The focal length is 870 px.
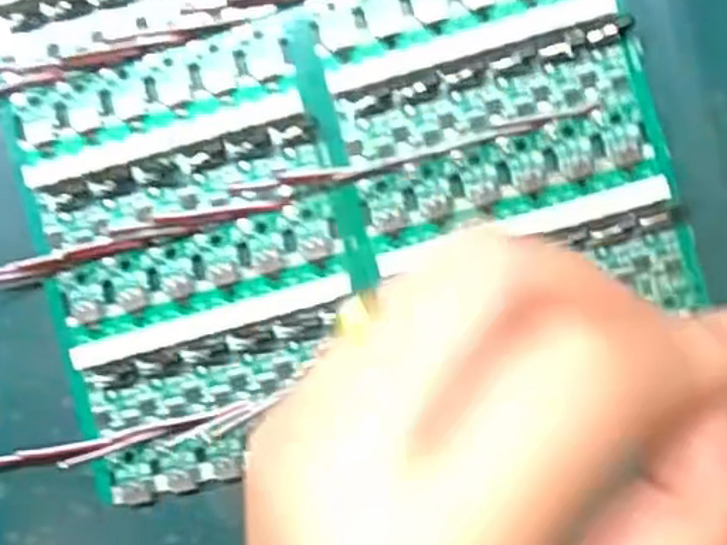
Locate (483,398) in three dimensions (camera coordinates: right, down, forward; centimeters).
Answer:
(1.8, 1.9, 12.8)

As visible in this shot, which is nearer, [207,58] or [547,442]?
[547,442]

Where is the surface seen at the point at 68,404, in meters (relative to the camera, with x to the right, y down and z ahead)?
(-0.102, 0.045, 0.291)

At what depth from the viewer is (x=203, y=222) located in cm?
29.3

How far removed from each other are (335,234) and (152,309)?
6.7 centimetres

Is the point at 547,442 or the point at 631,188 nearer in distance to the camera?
the point at 547,442

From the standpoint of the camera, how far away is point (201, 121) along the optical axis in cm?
29.0

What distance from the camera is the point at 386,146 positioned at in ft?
0.964

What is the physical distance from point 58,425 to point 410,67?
170 mm

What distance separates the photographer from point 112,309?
0.291 meters

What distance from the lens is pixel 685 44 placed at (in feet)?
0.987

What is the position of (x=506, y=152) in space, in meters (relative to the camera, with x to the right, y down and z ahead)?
(0.047, -0.040, 0.294)

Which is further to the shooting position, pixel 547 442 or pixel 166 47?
pixel 166 47

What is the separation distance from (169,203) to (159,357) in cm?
5.3

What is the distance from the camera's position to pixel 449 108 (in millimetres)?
294

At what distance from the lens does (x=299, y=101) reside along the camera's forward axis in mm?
292

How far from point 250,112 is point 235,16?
0.034 m

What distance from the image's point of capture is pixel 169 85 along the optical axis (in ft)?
0.969

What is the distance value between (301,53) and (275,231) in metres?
0.061

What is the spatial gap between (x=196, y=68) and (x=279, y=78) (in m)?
0.029

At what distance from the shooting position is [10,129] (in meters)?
0.294
